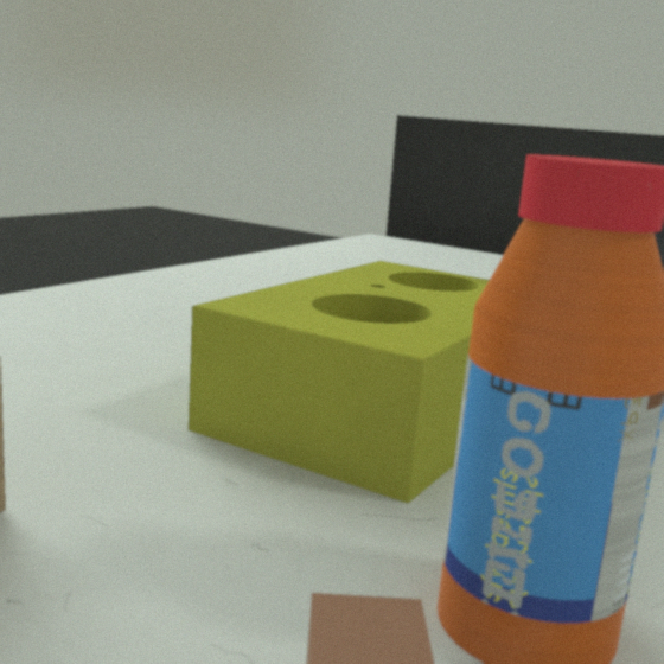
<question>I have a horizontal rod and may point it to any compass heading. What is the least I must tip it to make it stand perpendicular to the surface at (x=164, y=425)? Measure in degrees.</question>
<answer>90</answer>
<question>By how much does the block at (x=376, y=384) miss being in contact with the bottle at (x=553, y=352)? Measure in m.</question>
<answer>0.04</answer>
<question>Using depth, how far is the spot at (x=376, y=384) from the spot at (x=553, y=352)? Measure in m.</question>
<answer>0.10</answer>
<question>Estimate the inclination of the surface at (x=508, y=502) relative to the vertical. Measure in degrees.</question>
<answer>0</answer>
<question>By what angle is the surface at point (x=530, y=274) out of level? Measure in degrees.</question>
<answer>68</answer>
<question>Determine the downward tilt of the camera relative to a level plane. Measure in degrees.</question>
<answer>15</answer>
